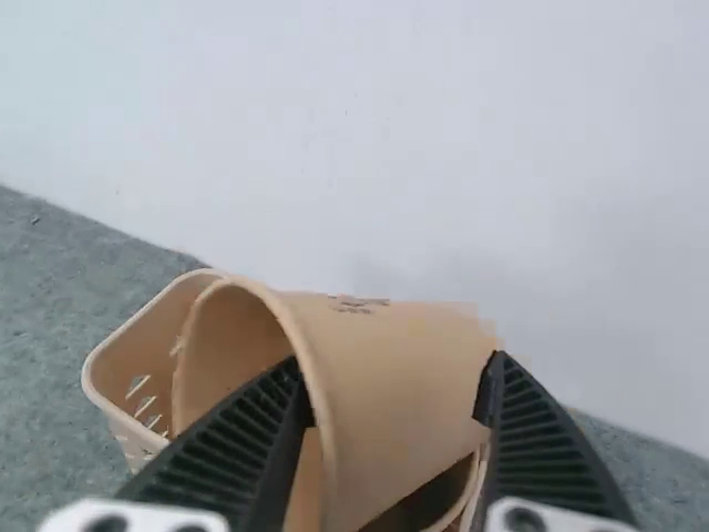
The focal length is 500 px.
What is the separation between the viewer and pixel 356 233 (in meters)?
0.36

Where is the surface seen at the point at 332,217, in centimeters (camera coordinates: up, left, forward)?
(3.6, 2.4, 36.4)

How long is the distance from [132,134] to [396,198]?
0.708 ft

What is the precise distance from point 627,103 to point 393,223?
0.508 feet

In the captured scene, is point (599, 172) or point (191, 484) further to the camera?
point (599, 172)

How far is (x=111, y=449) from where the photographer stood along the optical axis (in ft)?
1.04

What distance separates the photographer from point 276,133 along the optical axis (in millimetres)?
340

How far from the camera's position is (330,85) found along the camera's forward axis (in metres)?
0.31

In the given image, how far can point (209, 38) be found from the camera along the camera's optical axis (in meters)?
0.32

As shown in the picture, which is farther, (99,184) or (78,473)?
(99,184)

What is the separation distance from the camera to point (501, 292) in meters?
0.35

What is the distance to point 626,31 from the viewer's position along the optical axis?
0.775ft

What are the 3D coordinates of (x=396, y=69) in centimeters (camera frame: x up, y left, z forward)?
(11.3, -1.7, 28.6)

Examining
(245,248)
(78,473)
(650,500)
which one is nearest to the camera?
(78,473)

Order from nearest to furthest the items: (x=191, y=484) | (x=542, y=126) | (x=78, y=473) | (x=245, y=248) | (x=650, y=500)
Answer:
(x=191, y=484)
(x=542, y=126)
(x=78, y=473)
(x=650, y=500)
(x=245, y=248)

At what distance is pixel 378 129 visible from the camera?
1.016ft

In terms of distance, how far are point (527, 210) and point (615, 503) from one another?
244 millimetres

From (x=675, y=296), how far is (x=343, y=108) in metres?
0.23

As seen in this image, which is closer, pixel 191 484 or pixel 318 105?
pixel 191 484

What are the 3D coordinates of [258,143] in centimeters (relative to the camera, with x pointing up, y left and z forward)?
(8.6, 7.5, 35.0)

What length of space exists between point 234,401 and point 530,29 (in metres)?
0.24

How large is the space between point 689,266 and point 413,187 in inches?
6.58

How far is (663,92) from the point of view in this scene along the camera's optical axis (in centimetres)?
24.4
